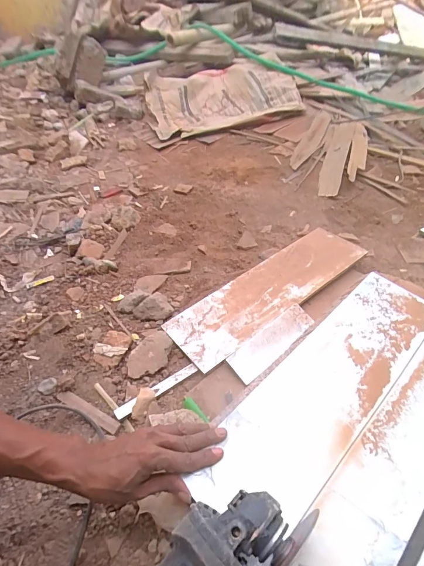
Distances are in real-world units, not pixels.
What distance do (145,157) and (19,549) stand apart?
1.097 m

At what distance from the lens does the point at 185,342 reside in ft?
2.059

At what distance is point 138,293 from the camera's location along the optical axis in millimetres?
687

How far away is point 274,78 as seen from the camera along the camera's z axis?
1.411m

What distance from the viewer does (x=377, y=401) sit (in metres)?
0.456

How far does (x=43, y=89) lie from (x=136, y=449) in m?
1.743

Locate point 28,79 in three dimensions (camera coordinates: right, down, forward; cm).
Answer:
(-87.9, -97.7, 157.5)

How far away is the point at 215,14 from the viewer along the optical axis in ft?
5.638

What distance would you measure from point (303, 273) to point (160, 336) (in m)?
0.353

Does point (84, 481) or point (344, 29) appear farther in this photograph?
point (344, 29)

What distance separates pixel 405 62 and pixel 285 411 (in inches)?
90.39

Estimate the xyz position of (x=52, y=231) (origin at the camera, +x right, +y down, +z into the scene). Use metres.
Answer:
(-0.421, -0.135, 0.866)

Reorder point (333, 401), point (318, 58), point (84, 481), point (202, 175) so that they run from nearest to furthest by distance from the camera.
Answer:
1. point (84, 481)
2. point (333, 401)
3. point (202, 175)
4. point (318, 58)

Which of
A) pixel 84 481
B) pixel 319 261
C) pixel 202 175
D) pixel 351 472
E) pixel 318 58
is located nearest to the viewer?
pixel 84 481

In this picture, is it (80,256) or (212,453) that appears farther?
(80,256)

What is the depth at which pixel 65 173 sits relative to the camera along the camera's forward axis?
43.59 inches

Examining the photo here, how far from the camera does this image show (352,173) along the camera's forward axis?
100.8 cm

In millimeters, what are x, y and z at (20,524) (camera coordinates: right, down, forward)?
(-249, 313, 425)

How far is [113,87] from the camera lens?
1.656m

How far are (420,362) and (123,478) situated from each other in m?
0.446

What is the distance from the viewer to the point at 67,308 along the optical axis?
69.2cm

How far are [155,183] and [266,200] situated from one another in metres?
0.368

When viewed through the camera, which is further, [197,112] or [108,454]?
[197,112]
